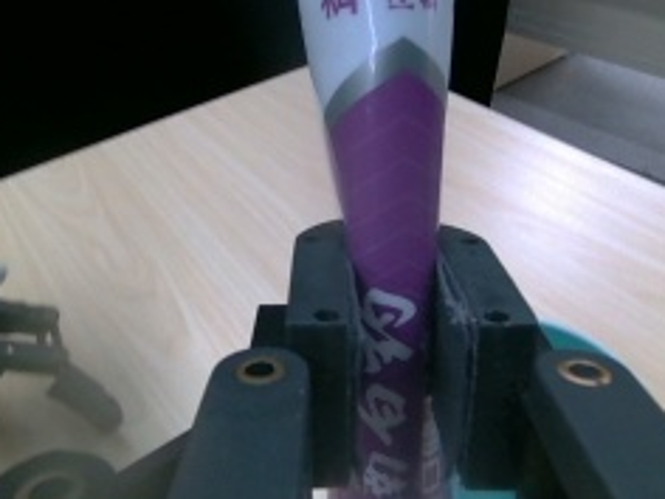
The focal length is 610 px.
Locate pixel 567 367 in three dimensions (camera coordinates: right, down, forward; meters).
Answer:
(0.028, 0.014, 0.072)

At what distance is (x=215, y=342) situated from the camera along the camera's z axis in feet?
1.227

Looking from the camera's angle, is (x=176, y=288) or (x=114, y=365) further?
(x=176, y=288)

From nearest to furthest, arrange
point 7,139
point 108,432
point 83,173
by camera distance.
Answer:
1. point 108,432
2. point 83,173
3. point 7,139

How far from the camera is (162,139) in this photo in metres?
0.584

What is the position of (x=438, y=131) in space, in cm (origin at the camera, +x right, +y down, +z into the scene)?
(1.5, -1.6, 8.4)

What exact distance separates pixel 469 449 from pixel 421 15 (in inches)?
2.20

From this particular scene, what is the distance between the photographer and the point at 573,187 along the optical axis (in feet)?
1.521

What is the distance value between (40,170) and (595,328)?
485mm

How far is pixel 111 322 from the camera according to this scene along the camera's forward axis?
1.302 ft

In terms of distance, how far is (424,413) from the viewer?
95 millimetres

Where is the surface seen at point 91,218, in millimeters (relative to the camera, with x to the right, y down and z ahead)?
(-195, -25, 494)

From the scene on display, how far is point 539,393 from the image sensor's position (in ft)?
0.229

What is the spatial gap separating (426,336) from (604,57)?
171.1 centimetres

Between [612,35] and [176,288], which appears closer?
[176,288]

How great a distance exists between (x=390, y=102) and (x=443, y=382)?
3.9 centimetres

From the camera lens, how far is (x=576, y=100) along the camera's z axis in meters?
1.919

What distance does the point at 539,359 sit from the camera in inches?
2.91

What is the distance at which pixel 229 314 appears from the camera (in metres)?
0.392

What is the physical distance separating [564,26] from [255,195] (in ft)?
4.696

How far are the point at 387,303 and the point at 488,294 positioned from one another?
16mm

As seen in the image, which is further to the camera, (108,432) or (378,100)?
(108,432)

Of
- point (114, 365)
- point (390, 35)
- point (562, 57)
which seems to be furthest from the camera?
point (562, 57)
